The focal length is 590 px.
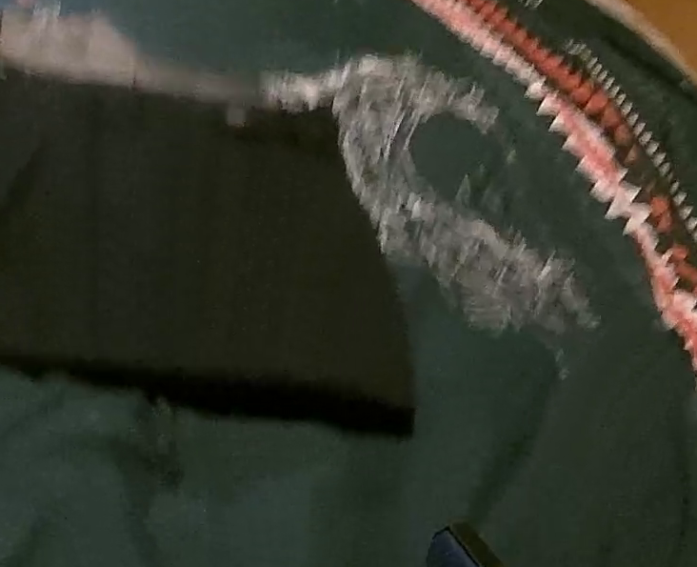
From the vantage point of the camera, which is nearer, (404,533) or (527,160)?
(404,533)

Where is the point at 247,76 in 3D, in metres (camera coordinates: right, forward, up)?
(-0.080, 0.488, 0.182)

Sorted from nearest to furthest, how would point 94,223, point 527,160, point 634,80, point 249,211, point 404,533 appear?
point 404,533 → point 94,223 → point 249,211 → point 527,160 → point 634,80

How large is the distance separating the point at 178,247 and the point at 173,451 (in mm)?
113

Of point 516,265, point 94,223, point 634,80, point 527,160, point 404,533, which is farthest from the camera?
point 634,80

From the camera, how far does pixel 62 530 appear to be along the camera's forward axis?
0.628 ft

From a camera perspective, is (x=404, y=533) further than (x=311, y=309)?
No

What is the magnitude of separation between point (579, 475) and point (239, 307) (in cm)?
20.1

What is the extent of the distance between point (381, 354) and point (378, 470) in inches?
2.25

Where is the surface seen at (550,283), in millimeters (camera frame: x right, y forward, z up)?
(146, 405, 4)

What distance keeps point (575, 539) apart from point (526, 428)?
66mm

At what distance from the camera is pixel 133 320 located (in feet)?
0.842

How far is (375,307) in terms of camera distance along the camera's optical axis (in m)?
0.309

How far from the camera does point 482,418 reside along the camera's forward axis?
0.300 metres

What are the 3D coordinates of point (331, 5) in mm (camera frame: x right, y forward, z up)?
(-1, 688, 350)

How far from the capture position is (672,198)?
0.572 metres

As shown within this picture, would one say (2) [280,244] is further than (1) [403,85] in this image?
No

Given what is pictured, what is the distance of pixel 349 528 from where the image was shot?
0.238m

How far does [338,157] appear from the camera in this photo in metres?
0.425

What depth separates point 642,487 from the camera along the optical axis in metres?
0.291

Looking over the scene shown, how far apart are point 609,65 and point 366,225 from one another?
0.550m

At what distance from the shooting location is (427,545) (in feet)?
0.800

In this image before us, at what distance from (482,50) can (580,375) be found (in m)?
0.483
